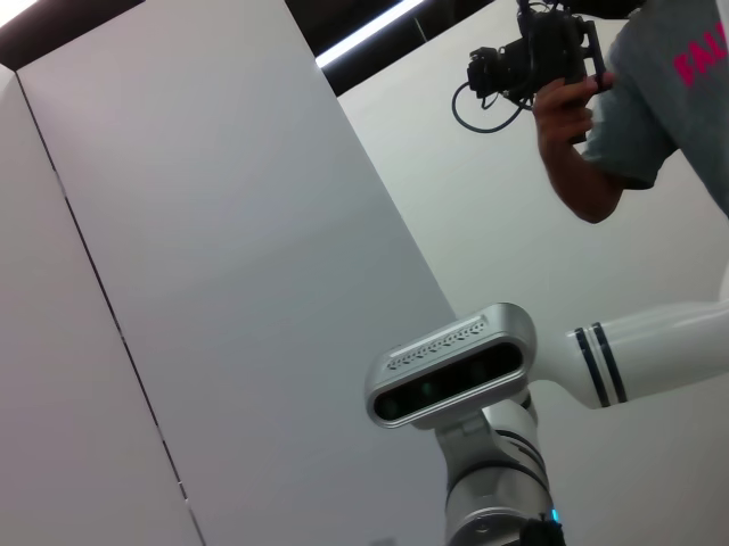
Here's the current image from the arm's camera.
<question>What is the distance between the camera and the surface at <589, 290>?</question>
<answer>187.1 centimeters, roughly.</answer>
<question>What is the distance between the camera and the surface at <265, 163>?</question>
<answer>94.4 centimeters, roughly.</answer>
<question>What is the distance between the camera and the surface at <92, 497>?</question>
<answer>76.5 centimeters, roughly.</answer>
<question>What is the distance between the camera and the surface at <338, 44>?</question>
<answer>346.2 centimeters, roughly.</answer>
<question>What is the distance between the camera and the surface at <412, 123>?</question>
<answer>208.0 centimeters, roughly.</answer>
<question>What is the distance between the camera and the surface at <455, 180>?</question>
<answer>200.8 centimeters, roughly.</answer>
